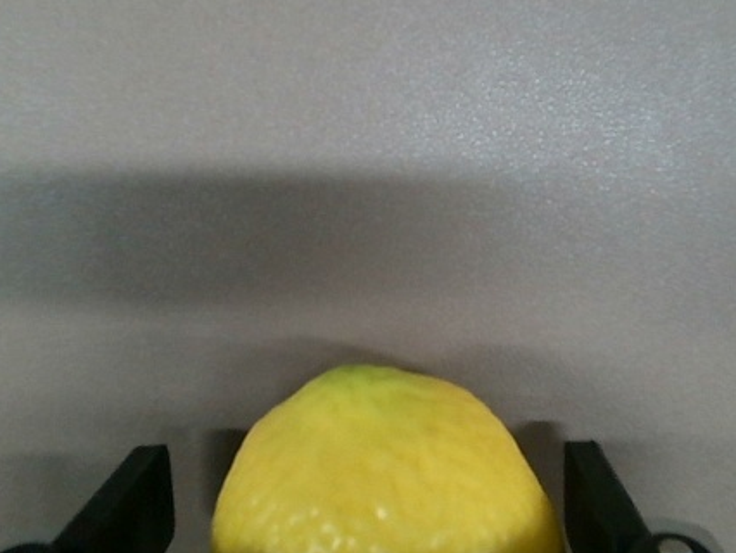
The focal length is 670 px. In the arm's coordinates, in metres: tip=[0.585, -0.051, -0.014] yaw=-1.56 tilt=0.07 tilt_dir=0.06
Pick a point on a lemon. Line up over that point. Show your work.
Lemon: at (389, 498)
Where the gripper would land: (369, 453)
Offset right in the picture ≈ 0.007 m
Offset up in the picture ≈ 0.013 m (measured in the arm's xy plane; from this camera angle, the point appears below the landing spot)
Picture right, in the arm's axes = (cos(yaw), sin(yaw)) = (cos(-1.56), sin(-1.56)) = (0.011, -1.000)
Picture up, in the arm's axes = (-sin(yaw), cos(yaw)) = (1.000, 0.011)
Move = offset right × picture right + offset up × picture up = 0.007 × (0.011, -1.000) + 0.013 × (1.000, 0.011) = (0.013, -0.007) m
New position = tip + move = (0.585, -0.051) + (0.013, -0.007) = (0.598, -0.058) m
Distance to move = √(0.013² + (-0.007)²) = 0.015 m
Lined up to begin with (within 0.02 m)? 0.015 < 0.02, so yes
